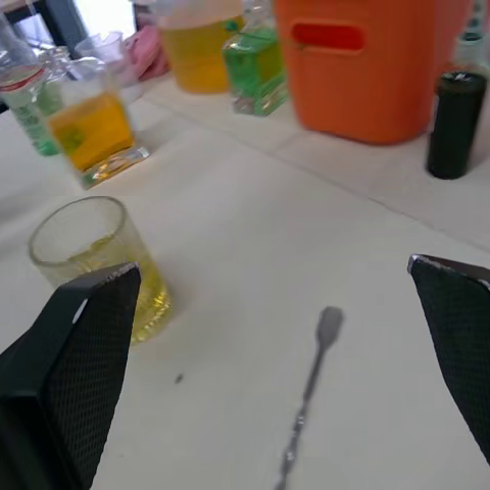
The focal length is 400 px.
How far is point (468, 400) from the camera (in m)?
0.08
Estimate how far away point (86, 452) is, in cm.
6.8
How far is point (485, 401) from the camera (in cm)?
7.3
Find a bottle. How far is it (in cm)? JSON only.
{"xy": [252, 53], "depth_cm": 47.1}
